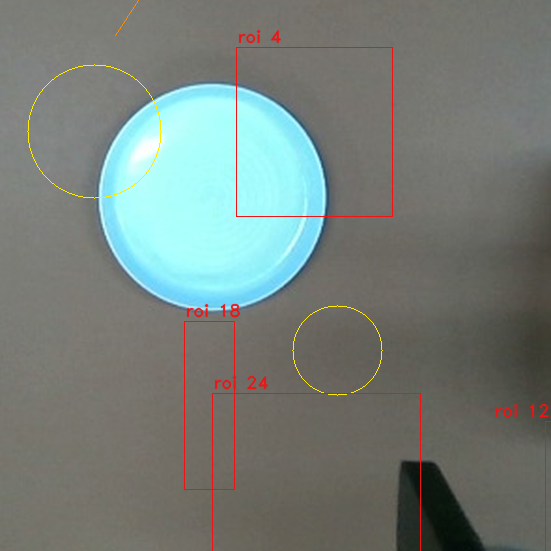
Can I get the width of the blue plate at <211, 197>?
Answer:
19 centimetres
